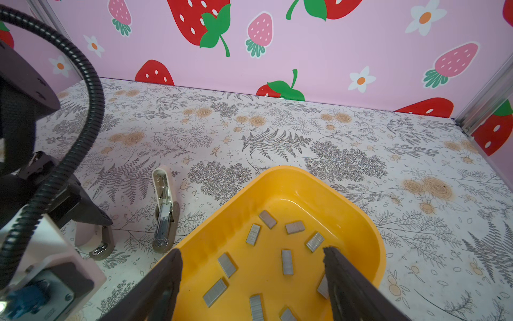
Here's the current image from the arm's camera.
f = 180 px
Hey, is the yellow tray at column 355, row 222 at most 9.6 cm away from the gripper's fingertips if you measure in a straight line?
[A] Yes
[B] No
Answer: [B] No
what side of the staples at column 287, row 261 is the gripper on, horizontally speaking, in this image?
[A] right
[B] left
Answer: [B] left
